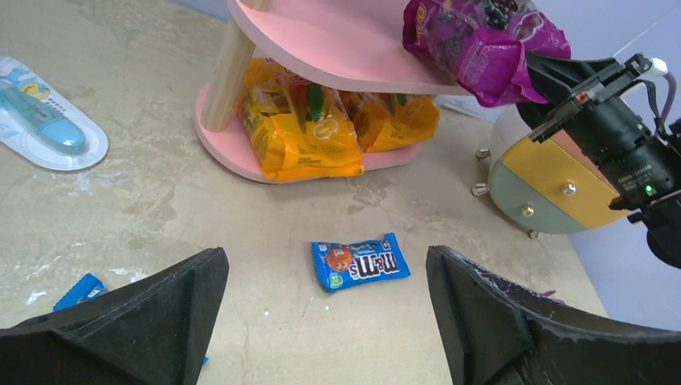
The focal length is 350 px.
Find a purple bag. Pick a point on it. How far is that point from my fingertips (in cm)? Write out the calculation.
Where the fingertips would meet: at (327, 254), depth: about 14.8 cm
Purple bag: at (474, 34), depth: about 31.8 cm
Ahead = object depth - fingertip depth = 31.8 - 14.8 = 17.0 cm
Right of the fingertips: about 12.7 cm
Down from the fingertips: about -17.6 cm
Distance = sqrt(ahead^2 + right^2 + down^2) = sqrt(17.0^2 + 12.7^2 + (-17.6)^2) = 27.6 cm
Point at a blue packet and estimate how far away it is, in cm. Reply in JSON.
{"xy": [364, 262], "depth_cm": 42.7}
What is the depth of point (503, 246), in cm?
62.5
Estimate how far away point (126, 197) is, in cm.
34.8
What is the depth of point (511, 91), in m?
0.321
